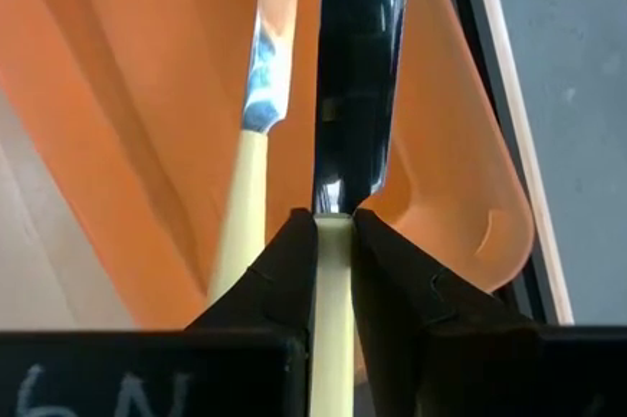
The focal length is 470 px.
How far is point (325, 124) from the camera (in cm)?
10.7
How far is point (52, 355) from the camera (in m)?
0.033
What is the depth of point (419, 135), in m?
0.204
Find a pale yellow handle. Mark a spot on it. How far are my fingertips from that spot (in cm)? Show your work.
Where the fingertips would meet: at (339, 235), depth ≈ 10.9 cm
Pale yellow handle: at (239, 249), depth ≈ 14.3 cm
Forward = object depth − fingertip depth = 14.3 − 10.9 = 3.4 cm
Right of the fingertips ≈ -2.7 cm
Down from the fingertips ≈ 1.0 cm
Straight-line distance = √(forward² + right² + down²) = √(3.4² + (-2.7)² + 1.0²) = 4.5 cm
